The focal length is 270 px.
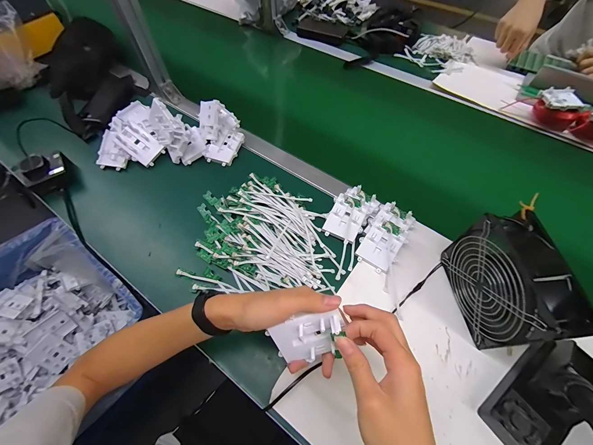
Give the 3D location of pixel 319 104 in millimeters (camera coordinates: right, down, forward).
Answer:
(97, -496, 1121)

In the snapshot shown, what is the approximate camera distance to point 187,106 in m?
0.684

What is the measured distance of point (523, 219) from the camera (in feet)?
1.116

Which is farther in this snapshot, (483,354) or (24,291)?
(24,291)

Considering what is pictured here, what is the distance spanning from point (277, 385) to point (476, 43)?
1052 mm

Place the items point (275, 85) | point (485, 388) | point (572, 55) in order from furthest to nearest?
point (275, 85) > point (572, 55) > point (485, 388)

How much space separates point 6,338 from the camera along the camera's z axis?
0.592 metres

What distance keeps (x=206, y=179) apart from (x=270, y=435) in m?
0.491

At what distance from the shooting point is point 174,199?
0.519 m

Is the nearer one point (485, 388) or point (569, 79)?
point (485, 388)

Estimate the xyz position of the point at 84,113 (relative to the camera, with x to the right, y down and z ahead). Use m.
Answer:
(-0.489, -0.252, 0.617)

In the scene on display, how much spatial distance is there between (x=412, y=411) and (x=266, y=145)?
53.0 cm

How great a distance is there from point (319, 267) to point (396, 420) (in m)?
0.258

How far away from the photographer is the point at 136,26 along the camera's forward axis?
0.538m

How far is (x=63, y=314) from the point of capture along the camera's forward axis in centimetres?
63.8

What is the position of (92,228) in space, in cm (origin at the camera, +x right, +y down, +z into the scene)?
(-38.3, 1.1, 50.2)

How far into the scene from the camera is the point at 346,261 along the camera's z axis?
18.00 inches

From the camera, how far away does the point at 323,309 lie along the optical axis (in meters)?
0.269

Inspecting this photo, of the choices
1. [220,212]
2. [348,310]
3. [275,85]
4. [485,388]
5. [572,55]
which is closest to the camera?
[348,310]

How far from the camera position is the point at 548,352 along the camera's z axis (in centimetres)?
36.7

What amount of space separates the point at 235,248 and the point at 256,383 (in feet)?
0.672

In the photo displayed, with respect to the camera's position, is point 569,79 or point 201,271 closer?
point 201,271

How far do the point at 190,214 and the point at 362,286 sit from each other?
0.334m
